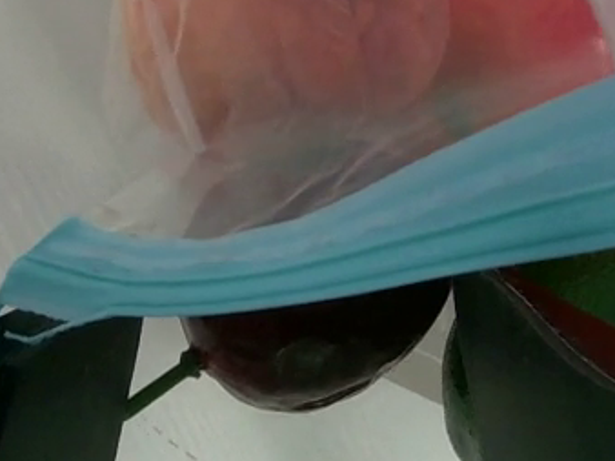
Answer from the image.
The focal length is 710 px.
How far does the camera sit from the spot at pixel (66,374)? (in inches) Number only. 4.1
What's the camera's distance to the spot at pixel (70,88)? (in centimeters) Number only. 18.9
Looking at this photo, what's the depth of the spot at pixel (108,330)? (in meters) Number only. 0.126
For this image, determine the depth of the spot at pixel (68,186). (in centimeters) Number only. 19.3
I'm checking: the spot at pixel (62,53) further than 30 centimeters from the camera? No
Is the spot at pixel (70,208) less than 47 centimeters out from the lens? Yes
